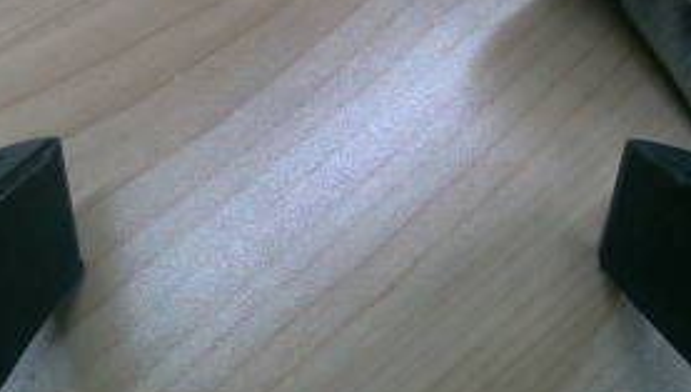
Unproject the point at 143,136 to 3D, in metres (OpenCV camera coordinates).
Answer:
(-0.040, -0.012, 0.104)

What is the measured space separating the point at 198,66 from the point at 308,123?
0.026 meters

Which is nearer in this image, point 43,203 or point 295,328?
point 43,203

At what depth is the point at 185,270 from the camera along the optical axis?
0.096 metres

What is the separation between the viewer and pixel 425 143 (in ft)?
0.355

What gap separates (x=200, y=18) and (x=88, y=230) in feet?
0.166

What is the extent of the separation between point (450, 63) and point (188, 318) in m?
0.073

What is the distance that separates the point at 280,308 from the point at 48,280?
0.038 metres

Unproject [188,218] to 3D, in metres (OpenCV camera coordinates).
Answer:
(-0.029, 0.004, 0.100)

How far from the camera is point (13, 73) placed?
0.348 feet

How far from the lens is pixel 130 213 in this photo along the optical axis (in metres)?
0.099

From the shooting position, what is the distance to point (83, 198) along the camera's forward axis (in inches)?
3.90

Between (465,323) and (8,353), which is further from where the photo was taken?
(465,323)

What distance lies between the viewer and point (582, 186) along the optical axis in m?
0.108

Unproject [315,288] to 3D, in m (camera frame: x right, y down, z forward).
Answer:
(-0.005, 0.016, 0.097)

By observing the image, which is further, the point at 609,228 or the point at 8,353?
the point at 609,228

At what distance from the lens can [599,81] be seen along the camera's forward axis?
11.6 cm

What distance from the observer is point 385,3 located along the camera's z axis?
4.68 inches

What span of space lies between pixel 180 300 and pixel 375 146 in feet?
0.153

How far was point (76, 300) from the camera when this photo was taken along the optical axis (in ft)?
0.305

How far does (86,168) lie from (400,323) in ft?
0.215
